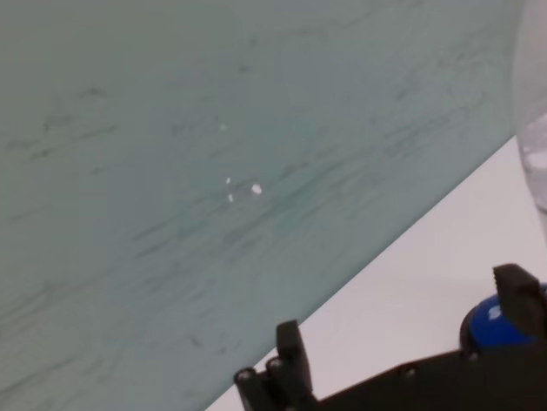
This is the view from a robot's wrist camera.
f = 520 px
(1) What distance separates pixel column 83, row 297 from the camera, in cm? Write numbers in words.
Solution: Thirty-five centimetres
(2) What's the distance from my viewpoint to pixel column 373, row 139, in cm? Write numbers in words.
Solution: Fifty-two centimetres
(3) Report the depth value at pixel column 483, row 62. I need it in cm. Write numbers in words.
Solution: Sixty-four centimetres
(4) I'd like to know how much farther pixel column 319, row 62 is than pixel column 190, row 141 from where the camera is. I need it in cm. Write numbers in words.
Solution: Eight centimetres
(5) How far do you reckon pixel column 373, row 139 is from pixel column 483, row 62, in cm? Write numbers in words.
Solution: Twenty-three centimetres
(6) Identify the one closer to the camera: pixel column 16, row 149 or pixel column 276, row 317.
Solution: Pixel column 16, row 149
